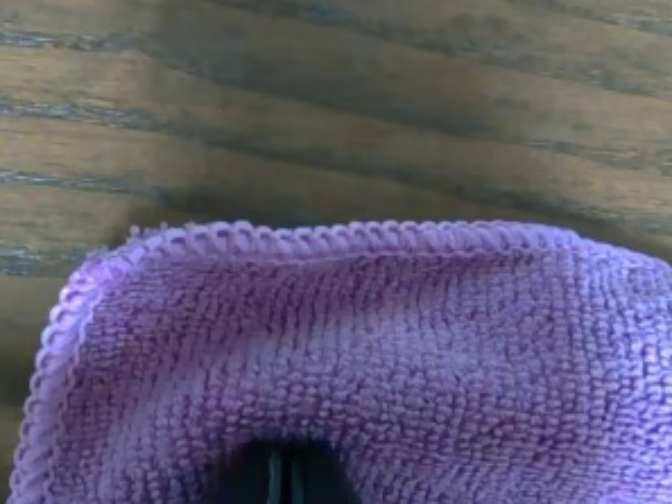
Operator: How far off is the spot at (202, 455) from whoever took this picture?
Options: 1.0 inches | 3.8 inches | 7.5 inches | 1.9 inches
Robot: 3.8 inches
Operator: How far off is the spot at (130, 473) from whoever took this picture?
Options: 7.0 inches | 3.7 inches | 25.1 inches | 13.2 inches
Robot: 3.7 inches
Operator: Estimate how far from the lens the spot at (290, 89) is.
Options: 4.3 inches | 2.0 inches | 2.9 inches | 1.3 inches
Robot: 4.3 inches
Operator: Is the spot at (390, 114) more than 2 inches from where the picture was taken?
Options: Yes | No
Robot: Yes
